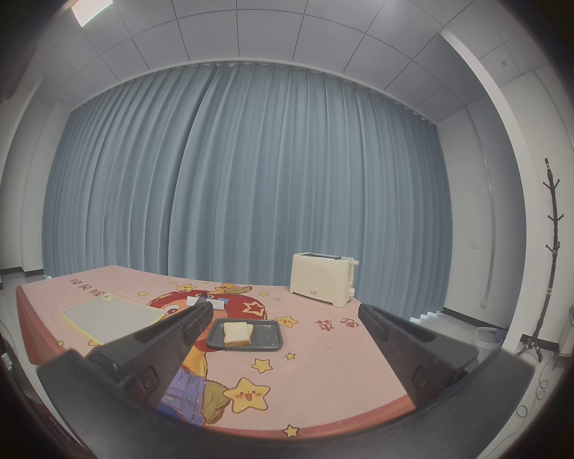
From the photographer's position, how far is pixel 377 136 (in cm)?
134.0

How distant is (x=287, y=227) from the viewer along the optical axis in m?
1.188

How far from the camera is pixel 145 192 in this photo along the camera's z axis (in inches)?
40.47

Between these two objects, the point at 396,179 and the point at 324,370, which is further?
the point at 396,179

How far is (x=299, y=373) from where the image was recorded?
207 millimetres

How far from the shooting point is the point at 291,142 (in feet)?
3.956

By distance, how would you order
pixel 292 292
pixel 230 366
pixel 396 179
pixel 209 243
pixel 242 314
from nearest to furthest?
1. pixel 230 366
2. pixel 242 314
3. pixel 292 292
4. pixel 209 243
5. pixel 396 179

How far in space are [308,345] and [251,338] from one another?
4.95 inches

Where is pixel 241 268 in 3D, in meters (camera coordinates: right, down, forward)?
(-0.340, 0.291, 1.131)

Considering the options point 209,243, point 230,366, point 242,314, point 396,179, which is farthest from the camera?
point 396,179

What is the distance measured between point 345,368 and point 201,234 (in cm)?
117.6

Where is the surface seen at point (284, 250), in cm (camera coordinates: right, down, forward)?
(-1.8, 15.8, 118.3)

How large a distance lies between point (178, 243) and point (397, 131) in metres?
2.493

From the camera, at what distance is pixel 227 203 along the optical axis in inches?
44.37

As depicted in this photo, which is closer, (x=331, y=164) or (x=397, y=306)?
(x=331, y=164)

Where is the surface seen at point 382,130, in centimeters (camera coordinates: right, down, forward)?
(104.9, -109.5, 135.5)

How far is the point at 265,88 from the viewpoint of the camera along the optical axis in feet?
3.963

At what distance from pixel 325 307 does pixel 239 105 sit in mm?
1662

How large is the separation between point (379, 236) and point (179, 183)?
176.4 cm

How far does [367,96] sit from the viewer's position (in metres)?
1.362

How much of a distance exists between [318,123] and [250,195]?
920 mm

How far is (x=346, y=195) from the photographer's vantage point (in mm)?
1261
